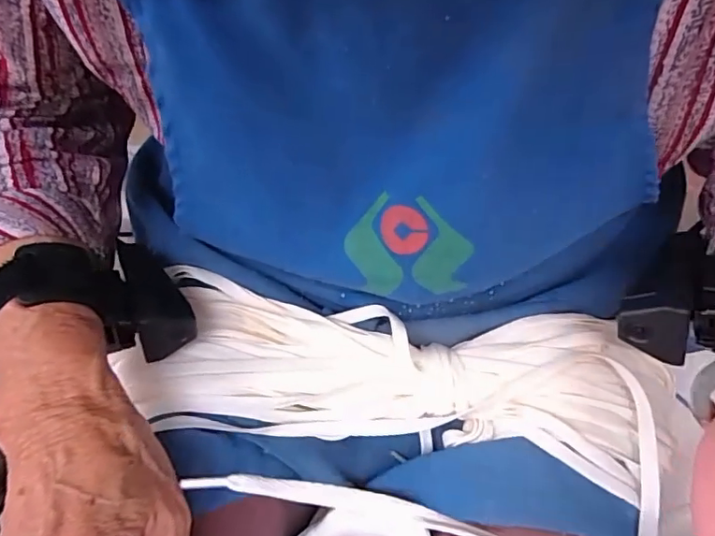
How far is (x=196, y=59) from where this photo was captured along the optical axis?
0.220 meters

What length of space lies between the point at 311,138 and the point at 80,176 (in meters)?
0.151

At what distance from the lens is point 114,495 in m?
0.205

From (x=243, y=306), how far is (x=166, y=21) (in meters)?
0.169

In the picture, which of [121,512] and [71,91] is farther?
[71,91]

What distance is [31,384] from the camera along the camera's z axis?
22.7 centimetres

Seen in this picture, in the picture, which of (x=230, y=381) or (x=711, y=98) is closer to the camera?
(x=711, y=98)

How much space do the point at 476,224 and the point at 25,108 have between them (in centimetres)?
24.9

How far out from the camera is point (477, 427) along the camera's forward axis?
0.304 m

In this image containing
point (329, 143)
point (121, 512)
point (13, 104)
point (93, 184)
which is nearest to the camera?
point (121, 512)

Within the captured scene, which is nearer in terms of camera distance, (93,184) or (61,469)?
(61,469)

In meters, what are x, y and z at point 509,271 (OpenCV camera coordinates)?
(0.079, 0.002, 0.272)

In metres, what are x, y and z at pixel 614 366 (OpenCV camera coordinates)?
(0.145, 0.055, 0.297)

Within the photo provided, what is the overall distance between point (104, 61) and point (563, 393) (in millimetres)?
292

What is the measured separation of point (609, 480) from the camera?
0.276m

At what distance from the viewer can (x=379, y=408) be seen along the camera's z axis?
300 millimetres

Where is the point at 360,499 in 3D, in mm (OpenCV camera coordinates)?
(1, 86, 202)

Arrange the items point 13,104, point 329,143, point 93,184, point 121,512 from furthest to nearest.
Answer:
1. point 93,184
2. point 13,104
3. point 329,143
4. point 121,512

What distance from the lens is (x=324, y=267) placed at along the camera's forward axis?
0.939ft

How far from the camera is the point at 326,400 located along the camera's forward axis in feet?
0.988

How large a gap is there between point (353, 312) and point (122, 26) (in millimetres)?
192

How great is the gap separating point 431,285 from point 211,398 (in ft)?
0.448

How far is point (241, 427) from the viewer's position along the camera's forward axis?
0.290 meters
